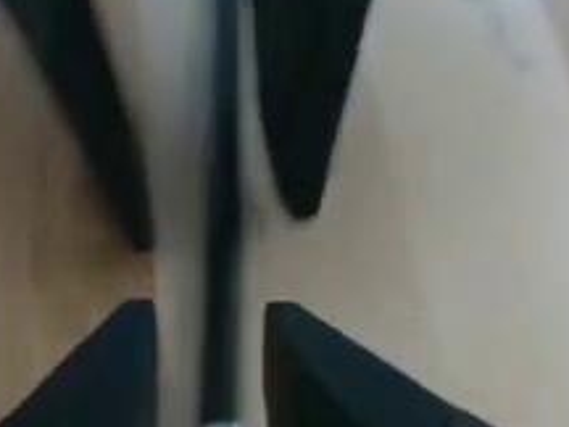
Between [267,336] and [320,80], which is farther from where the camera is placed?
[320,80]

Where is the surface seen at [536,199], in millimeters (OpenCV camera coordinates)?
(46, -3, 170)

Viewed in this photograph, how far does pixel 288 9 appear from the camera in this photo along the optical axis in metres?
0.13

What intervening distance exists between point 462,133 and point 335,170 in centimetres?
2.9

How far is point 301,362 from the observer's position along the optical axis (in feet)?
0.29

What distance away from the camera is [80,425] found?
7.0cm

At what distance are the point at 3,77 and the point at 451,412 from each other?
10.8 cm

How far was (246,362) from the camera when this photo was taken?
0.450 feet

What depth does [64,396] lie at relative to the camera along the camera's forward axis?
0.247 feet

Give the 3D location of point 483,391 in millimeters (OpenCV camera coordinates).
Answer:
(31, 29, 146)

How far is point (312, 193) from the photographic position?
148 millimetres

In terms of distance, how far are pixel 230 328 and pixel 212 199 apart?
0.080 ft

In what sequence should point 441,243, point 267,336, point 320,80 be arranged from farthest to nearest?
point 441,243 > point 320,80 > point 267,336

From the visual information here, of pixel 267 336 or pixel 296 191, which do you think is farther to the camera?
pixel 296 191

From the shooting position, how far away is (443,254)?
0.519 feet

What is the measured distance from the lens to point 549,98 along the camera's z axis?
185 millimetres

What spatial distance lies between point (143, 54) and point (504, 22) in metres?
0.08

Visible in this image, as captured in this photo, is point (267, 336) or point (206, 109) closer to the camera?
point (267, 336)

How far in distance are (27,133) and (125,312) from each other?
6.1 cm

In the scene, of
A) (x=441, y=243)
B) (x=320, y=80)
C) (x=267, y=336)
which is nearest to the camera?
(x=267, y=336)

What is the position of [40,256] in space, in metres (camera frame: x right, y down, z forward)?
(-0.040, 0.007, 0.136)

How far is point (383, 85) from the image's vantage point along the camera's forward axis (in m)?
0.17

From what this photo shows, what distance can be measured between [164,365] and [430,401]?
0.06 metres
